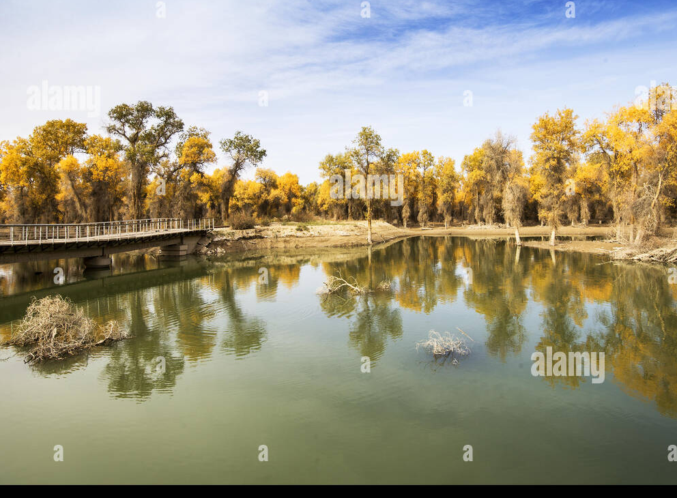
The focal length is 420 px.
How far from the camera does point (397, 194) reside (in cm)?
7289

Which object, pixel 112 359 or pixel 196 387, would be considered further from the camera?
pixel 112 359

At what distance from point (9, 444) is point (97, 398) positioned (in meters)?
2.22

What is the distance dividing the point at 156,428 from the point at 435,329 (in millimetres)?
10383

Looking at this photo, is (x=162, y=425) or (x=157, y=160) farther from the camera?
(x=157, y=160)

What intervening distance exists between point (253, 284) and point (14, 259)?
48.3 ft

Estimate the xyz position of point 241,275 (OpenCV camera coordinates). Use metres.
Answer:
(-7.49, 1.98, 33.85)

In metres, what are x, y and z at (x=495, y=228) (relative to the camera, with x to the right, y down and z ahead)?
(25.21, -3.29, 65.93)

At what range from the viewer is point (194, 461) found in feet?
29.2

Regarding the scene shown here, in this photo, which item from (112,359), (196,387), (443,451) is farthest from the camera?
(112,359)

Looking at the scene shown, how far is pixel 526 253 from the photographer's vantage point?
3888cm

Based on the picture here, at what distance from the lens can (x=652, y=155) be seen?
34729 mm

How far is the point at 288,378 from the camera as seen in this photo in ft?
42.4

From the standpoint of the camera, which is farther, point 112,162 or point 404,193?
point 404,193

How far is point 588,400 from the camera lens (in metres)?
10.5

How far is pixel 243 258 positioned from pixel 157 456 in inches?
1477

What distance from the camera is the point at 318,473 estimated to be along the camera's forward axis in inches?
325

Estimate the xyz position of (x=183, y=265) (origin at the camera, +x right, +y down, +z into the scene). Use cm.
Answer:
(-1473, 142, 4156)

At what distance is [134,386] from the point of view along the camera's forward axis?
42.0 feet

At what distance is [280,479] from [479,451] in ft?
12.9

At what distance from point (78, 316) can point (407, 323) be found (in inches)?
501

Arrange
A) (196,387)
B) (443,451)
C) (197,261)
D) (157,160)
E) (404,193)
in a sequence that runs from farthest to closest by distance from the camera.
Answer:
(404,193) → (157,160) → (197,261) → (196,387) → (443,451)
